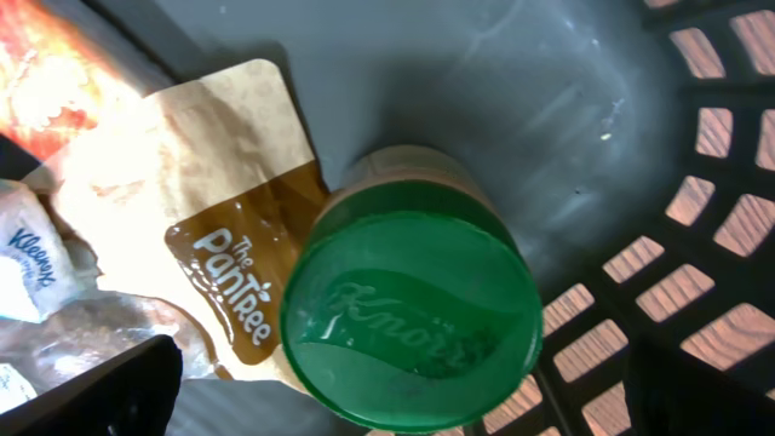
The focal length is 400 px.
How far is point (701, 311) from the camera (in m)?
0.122
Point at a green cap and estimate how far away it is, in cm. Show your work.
Pixel: (409, 319)
Endpoints: (282, 307), (540, 307)
Span in the image = 540 - 282 = 258 px
True span ≈ 6.2 cm
Distance = focal length * true span / span in the image = 400 * 6.2 / 258 = 9.6 cm
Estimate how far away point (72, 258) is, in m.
0.156
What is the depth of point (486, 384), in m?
0.100
